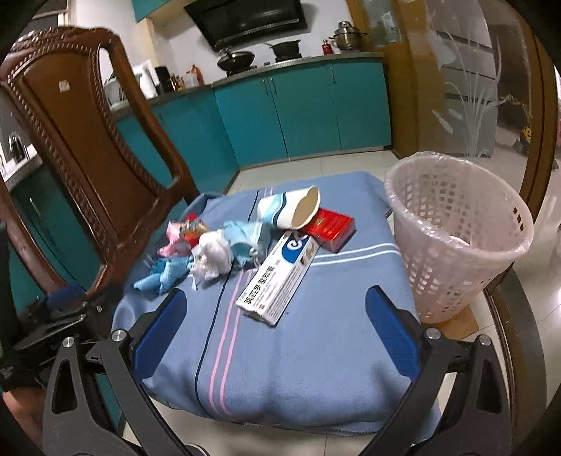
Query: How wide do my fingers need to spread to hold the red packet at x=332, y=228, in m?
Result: 0.060 meters
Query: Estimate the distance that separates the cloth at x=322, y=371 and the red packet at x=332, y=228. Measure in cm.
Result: 18.5 centimeters
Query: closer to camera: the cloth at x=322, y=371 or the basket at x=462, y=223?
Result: The cloth
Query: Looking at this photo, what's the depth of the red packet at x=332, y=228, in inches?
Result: 11.5 inches
